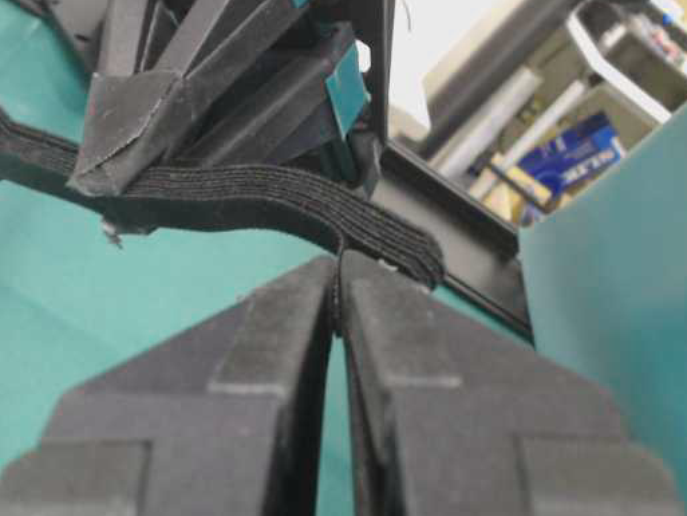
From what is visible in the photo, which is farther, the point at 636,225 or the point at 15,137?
the point at 636,225

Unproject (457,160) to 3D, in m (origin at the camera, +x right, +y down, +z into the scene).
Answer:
(0.394, -0.339, 3.007)

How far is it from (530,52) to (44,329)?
2560mm

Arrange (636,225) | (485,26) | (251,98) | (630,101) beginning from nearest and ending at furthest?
(251,98) < (636,225) < (630,101) < (485,26)

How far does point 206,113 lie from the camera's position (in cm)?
22.1

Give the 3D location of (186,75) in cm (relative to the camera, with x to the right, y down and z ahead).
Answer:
(-3.6, -4.2, 19.9)

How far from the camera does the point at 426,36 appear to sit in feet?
9.221

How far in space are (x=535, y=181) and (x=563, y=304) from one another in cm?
208.8

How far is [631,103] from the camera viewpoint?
2400 millimetres

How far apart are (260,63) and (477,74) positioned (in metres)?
2.658

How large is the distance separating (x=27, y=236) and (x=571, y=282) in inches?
18.61

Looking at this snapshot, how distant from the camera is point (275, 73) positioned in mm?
236

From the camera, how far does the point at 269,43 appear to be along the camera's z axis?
8.57 inches

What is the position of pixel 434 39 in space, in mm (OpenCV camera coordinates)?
(296, -710, 2821)

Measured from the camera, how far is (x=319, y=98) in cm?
23.8

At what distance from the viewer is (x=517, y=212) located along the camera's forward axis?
2634 mm

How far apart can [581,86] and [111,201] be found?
7.761 ft

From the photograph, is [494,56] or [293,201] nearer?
[293,201]

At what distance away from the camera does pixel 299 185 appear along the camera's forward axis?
0.566ft

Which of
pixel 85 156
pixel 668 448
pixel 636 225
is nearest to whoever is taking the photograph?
pixel 85 156

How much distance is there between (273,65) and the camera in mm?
238

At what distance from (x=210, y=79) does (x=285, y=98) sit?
0.028 metres

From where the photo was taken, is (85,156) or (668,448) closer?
(85,156)
